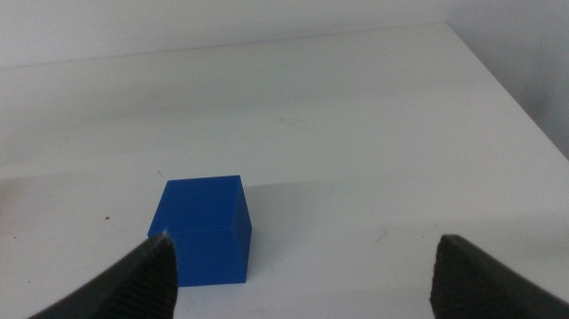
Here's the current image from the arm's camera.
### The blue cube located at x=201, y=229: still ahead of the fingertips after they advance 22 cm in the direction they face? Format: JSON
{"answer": false}

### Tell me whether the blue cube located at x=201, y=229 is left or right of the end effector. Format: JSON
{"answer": "left"}

